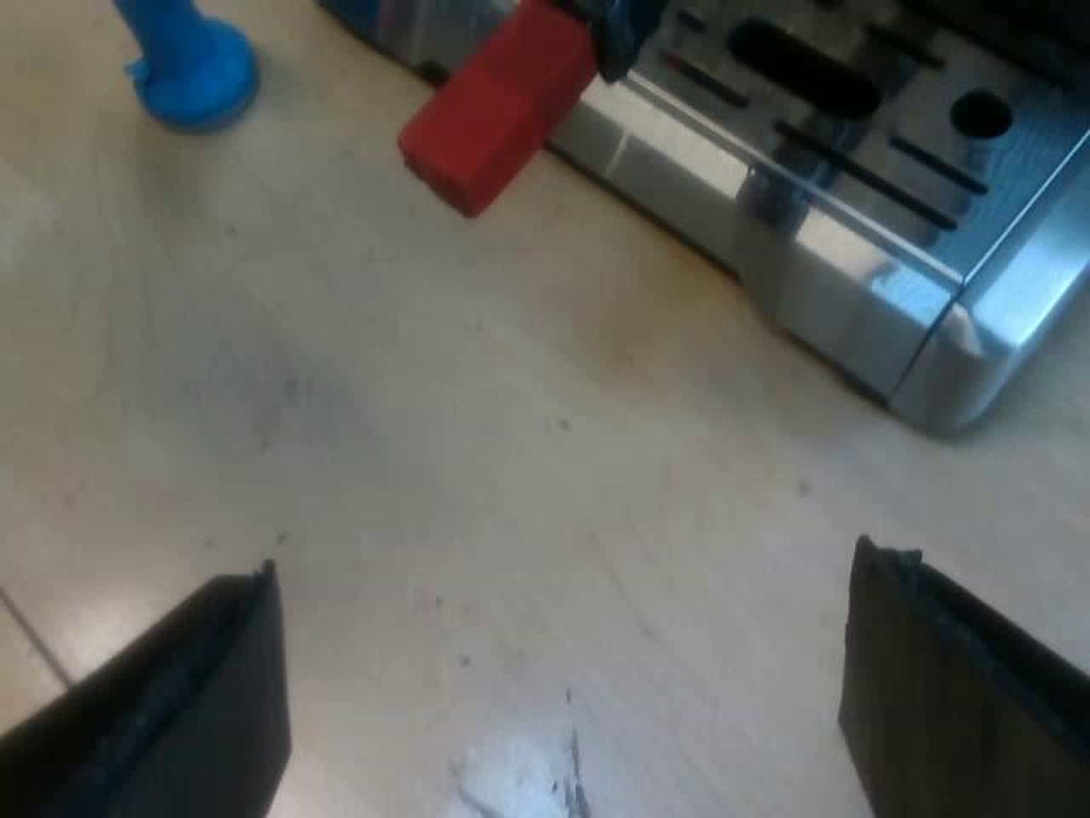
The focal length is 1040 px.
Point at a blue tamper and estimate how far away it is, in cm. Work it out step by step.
Pixel: (184, 67)
Endpoints: (129, 71), (253, 49)
Apparent span = √((253 - 129)² + (71 - 49)²) = 126 px
Physical span ≈ 5.0 cm
Depth = focal length · physical span / apparent span = 1040 · 5.0 / 126 = 41.3 cm
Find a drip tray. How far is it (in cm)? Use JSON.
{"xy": [886, 154], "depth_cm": 33.5}
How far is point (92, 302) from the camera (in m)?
0.416
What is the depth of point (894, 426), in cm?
36.1
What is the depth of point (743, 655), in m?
0.336
